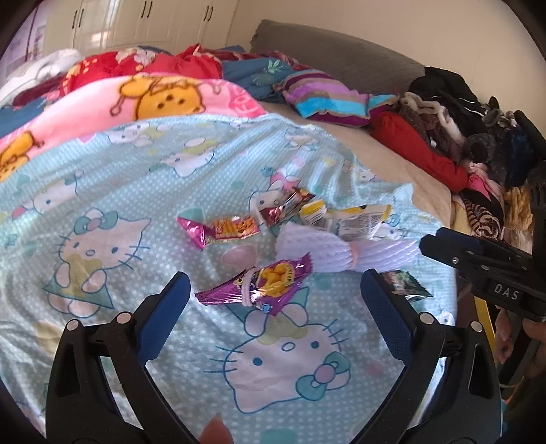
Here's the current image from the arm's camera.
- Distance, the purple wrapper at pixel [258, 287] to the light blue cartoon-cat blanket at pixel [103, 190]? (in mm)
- 207 mm
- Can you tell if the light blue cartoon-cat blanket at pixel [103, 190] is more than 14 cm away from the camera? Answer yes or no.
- yes
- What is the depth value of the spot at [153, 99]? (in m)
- 0.316 m
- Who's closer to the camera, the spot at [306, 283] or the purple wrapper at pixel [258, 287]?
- the purple wrapper at pixel [258, 287]
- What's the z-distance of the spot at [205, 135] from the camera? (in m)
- 0.337 m
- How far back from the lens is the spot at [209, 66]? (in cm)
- 51.7 cm
